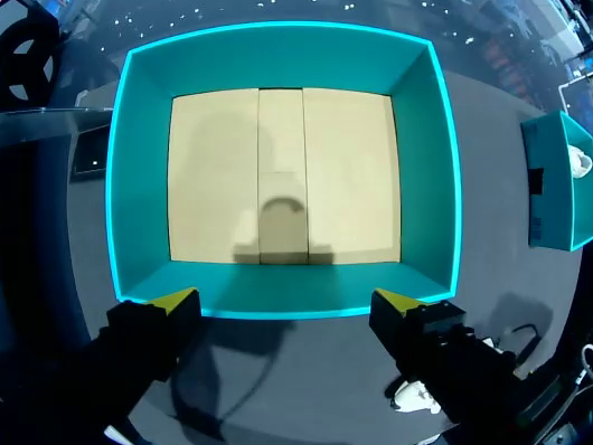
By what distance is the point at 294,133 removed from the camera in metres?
0.32

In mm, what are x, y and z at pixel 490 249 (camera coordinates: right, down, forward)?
(390, 62, 356)

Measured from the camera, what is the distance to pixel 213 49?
0.701 feet

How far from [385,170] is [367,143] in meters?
0.05

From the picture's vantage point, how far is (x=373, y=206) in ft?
1.09

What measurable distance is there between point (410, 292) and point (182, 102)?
1.350ft

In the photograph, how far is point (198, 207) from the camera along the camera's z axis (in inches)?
12.83

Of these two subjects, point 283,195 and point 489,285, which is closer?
point 283,195

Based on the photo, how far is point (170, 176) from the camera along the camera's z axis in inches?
12.64

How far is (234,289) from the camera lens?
0.25 metres

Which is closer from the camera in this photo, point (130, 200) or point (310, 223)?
point (130, 200)

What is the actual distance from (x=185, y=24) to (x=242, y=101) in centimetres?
25.0

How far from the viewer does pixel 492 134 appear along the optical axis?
0.34m

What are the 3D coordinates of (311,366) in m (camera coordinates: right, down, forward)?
(0.026, 0.251, 0.358)

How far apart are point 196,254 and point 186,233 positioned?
3.5 cm

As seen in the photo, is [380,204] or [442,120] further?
[380,204]

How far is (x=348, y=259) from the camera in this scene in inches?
13.19

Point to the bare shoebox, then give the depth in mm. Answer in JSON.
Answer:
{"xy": [283, 41], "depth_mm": 212}
